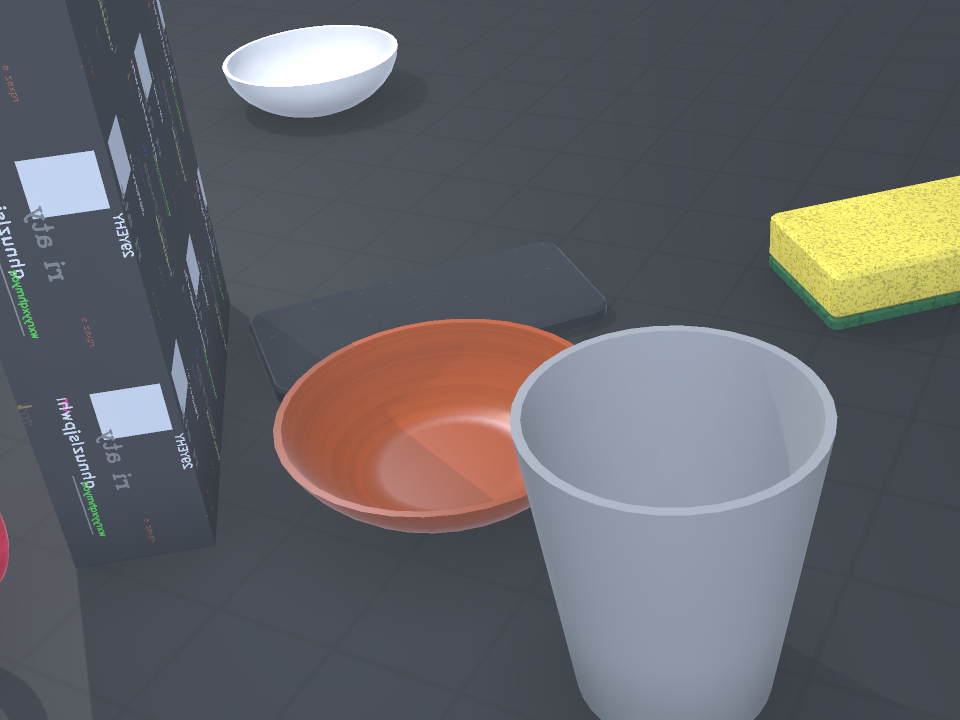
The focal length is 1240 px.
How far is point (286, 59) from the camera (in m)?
0.883
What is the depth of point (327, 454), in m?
0.494
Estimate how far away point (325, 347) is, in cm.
57.1
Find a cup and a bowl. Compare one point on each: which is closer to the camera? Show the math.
Cup: pixel (674, 572), depth ≈ 32.3 cm
Bowl: pixel (311, 65), depth ≈ 88.6 cm
Comparison: 32.3 < 88.6
Closer: cup
